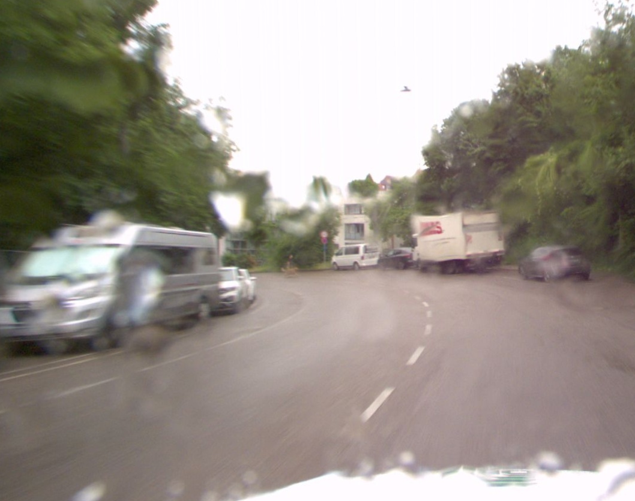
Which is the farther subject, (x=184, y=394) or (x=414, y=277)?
(x=414, y=277)

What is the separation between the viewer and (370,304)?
61.8 ft

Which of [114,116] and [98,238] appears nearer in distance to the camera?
[98,238]

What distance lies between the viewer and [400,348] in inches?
362

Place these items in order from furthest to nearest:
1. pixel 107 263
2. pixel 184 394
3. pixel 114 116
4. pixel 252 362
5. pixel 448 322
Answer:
pixel 114 116 > pixel 107 263 > pixel 448 322 > pixel 252 362 > pixel 184 394

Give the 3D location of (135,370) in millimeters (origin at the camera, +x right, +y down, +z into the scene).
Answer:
(-2340, 1641, 9117)

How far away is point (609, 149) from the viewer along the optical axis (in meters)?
20.7

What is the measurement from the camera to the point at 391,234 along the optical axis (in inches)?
2940

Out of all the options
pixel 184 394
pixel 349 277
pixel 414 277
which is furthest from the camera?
pixel 349 277

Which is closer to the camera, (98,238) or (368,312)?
(98,238)

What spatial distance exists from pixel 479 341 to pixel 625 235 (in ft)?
54.4

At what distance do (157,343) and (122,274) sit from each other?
158cm

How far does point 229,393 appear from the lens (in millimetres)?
7027

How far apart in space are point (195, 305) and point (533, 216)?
19869mm

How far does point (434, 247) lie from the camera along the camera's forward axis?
34163 millimetres

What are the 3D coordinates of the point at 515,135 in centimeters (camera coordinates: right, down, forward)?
(1310, -760, 3669)

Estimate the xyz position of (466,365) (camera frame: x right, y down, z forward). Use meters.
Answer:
(1.97, 1.50, 7.43)

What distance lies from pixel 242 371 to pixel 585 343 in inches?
194

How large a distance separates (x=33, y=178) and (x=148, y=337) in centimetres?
558

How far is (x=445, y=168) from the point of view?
63.4 m

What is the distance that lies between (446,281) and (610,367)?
2032 cm

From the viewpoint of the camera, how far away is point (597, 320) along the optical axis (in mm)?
10172

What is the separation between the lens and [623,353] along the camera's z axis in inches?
280
